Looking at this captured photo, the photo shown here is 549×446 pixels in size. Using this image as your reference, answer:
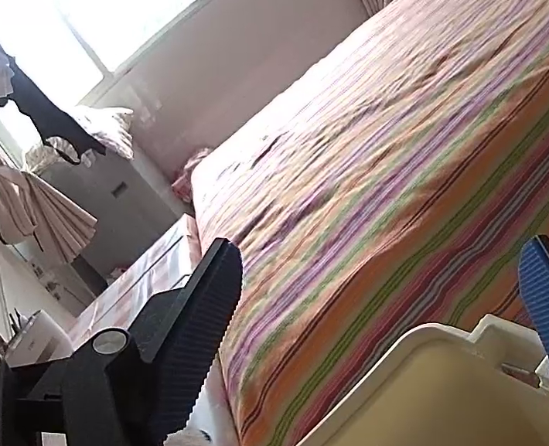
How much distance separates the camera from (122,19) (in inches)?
103.52

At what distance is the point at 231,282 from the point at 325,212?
443 millimetres

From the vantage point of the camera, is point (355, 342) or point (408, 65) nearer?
point (355, 342)

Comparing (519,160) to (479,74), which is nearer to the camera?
(519,160)

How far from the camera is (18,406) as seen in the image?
7.3cm

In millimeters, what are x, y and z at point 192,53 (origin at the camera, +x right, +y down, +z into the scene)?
(-520, -990, 2727)

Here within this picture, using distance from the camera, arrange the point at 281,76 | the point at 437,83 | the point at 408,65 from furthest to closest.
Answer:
the point at 281,76
the point at 408,65
the point at 437,83

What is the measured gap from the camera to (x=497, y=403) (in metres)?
0.286

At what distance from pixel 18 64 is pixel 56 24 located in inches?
34.02

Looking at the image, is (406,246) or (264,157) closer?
(406,246)

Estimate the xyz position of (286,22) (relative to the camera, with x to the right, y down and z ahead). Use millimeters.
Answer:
(46, -1234, 2772)

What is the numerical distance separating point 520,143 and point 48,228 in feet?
6.354

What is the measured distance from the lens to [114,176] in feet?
7.368

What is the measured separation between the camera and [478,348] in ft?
0.835

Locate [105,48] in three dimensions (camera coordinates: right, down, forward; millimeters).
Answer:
(-1074, -995, 2649)

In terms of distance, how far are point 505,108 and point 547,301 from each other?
0.405 metres

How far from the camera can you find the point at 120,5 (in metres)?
2.606

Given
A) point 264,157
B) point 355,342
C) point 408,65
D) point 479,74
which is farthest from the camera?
point 264,157

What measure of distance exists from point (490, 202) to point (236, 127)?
2.560 metres

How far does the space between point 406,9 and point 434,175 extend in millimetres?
1051

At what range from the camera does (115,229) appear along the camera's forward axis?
7.647 feet

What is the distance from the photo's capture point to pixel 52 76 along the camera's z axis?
261.3cm

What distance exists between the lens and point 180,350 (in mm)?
86
